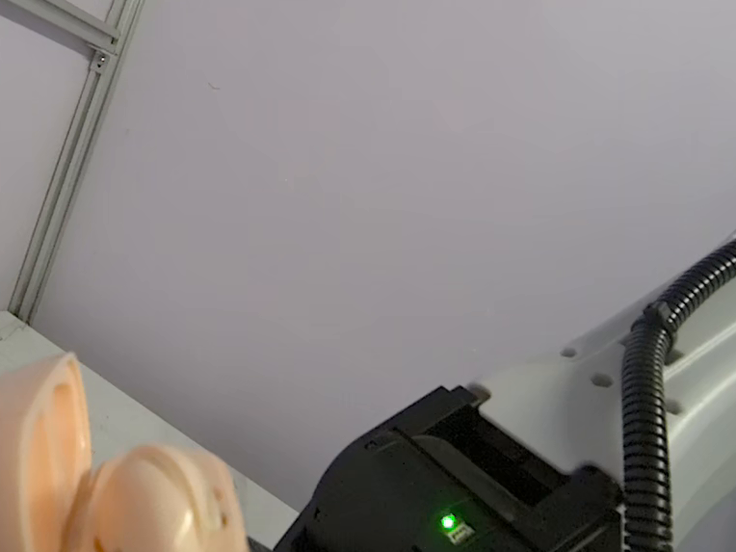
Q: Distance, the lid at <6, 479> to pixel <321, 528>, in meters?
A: approx. 0.177 m
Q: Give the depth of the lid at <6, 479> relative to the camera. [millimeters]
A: approx. 66 mm
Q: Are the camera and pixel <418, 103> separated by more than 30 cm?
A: yes
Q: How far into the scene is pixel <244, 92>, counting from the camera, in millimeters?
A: approx. 822 mm
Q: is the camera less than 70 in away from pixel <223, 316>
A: yes
